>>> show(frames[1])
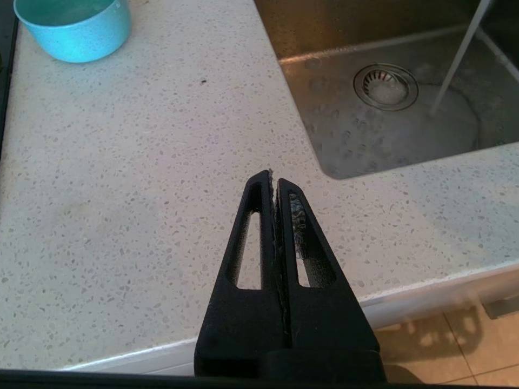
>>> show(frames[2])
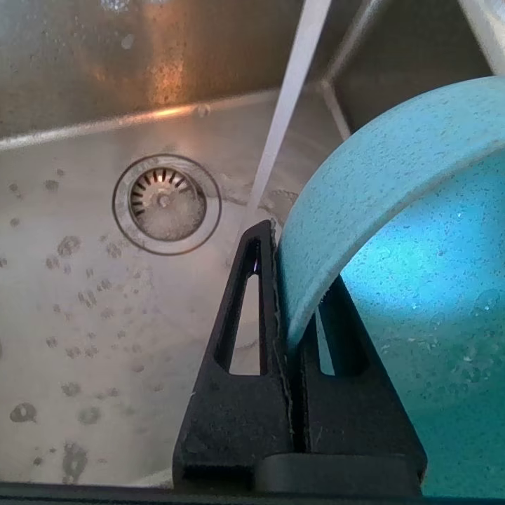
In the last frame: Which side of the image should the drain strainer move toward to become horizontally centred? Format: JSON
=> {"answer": "right"}
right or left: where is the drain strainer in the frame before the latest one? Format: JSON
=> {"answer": "right"}
